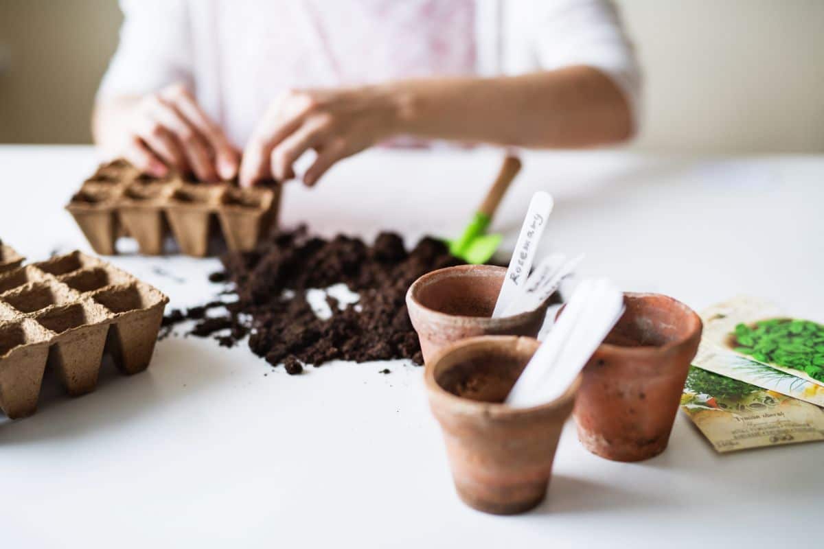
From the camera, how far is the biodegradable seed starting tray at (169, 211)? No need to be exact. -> 939 mm
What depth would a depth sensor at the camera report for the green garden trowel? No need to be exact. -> 973 mm
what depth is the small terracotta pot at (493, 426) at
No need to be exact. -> 610 mm
